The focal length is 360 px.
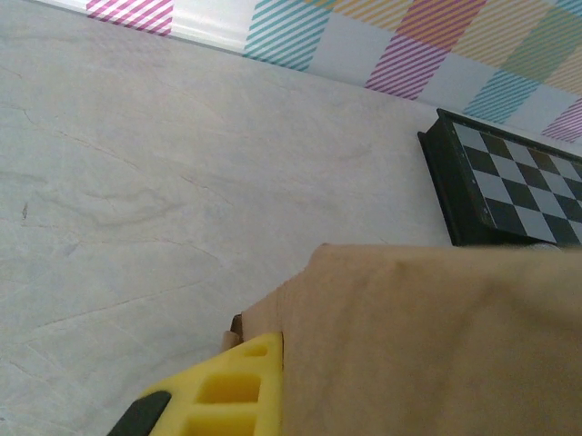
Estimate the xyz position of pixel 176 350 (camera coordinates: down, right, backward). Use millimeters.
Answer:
(83, -69, -224)

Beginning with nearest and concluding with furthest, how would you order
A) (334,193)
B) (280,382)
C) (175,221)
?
(280,382), (175,221), (334,193)

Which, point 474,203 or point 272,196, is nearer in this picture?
point 272,196

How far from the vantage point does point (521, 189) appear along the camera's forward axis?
0.402 m

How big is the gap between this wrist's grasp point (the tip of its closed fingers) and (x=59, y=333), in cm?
17.9

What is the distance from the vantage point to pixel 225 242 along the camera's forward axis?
28.1cm

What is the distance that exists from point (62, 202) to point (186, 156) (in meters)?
0.105

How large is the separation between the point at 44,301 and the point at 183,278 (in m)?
0.084

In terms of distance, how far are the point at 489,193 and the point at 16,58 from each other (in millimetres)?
474

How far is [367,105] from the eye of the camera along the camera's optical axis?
47.1 cm

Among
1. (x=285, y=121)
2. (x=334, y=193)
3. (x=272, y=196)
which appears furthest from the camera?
(x=285, y=121)

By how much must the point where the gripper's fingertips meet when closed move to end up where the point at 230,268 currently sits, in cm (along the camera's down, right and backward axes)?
(0.2, -4.2, -17.6)

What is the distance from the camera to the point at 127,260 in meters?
0.246

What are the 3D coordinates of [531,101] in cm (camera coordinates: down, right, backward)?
(-18.5, 38.6, -55.5)

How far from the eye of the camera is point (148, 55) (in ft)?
1.244

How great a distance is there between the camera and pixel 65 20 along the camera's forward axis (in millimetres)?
367

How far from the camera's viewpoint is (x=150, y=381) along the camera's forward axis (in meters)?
0.209

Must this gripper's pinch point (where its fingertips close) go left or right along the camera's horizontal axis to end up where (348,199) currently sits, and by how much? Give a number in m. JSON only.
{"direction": "right", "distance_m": 0.062}

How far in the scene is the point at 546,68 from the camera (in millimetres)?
510

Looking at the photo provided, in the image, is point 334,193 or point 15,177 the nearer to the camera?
point 15,177

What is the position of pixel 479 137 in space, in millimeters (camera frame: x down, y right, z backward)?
(-101, 241, -440)

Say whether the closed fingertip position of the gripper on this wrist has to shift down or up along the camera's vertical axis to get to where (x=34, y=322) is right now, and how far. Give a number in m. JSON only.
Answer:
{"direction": "down", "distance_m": 0.025}

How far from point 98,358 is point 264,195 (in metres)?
0.178

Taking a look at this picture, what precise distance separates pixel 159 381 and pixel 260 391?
17.6 centimetres

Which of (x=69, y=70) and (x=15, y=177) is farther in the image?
(x=69, y=70)

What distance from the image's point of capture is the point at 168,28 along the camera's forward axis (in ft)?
1.347

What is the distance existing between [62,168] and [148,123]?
8.7 centimetres
